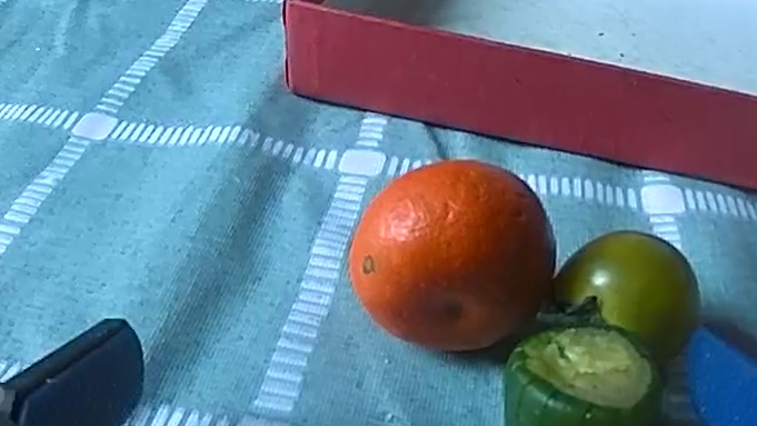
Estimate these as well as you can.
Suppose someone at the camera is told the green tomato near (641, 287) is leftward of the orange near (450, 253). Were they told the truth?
no

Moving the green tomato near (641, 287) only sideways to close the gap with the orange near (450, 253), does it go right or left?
left

